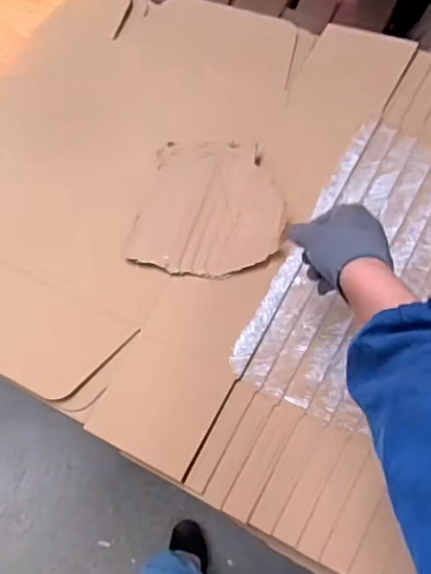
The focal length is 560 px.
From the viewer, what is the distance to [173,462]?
60.5 centimetres

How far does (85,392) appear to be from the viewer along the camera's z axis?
0.645 m

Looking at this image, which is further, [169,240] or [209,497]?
[169,240]

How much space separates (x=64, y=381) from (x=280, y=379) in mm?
254

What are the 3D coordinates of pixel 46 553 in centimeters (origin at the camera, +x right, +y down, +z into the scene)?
(-41.2, 65.4, 126.8)

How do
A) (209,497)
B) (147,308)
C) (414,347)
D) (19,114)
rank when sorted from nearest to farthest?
(414,347), (209,497), (147,308), (19,114)

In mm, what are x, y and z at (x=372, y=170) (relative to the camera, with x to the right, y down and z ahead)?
(195, -143, 781)

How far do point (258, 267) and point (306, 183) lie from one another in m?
0.139

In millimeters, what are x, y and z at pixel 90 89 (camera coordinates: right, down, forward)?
(-191, -291, 870)

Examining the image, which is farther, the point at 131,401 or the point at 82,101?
the point at 82,101

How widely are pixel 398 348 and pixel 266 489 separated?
25.3 cm

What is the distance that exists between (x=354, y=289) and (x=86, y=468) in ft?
3.450

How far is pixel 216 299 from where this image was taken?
696mm

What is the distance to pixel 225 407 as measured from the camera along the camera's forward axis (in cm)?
63.5

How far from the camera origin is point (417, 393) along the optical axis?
39.0 centimetres

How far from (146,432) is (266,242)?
0.906 feet

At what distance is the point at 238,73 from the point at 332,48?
0.139 m

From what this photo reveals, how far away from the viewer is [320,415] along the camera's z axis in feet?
2.087

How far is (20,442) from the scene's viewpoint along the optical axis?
1.378 metres

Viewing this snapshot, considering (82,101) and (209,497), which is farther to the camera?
(82,101)

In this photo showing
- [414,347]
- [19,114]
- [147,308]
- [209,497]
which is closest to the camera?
[414,347]

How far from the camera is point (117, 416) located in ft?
2.069

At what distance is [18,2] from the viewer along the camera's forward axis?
101.0 centimetres
